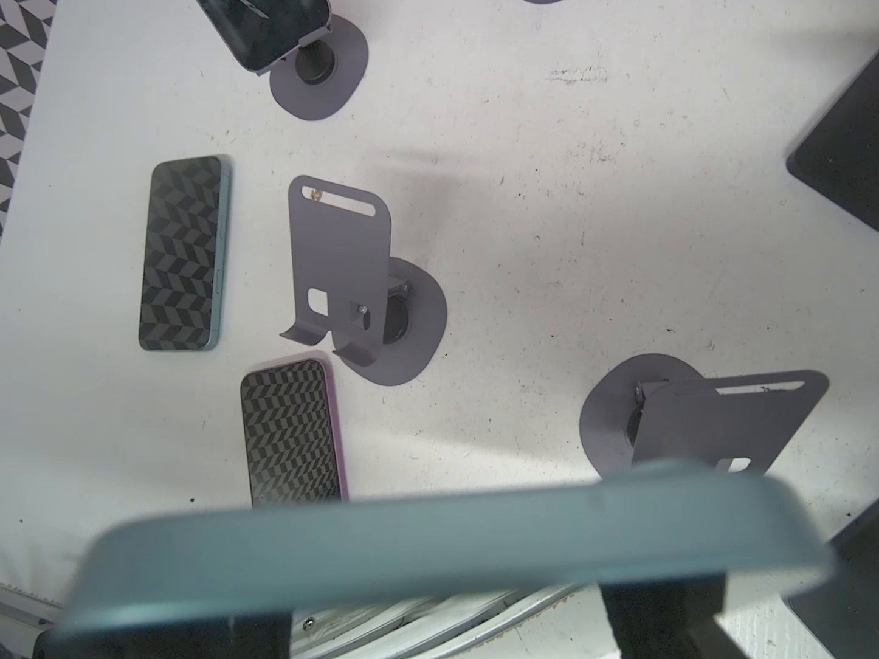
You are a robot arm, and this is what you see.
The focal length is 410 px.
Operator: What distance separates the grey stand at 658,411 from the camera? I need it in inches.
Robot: 6.1 in, roughly.
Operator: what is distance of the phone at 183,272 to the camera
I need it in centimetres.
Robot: About 33.6 cm from the camera.
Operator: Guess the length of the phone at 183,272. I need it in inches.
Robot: Roughly 6.0 in at its longest.
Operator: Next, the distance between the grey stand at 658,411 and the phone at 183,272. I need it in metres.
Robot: ~0.350 m
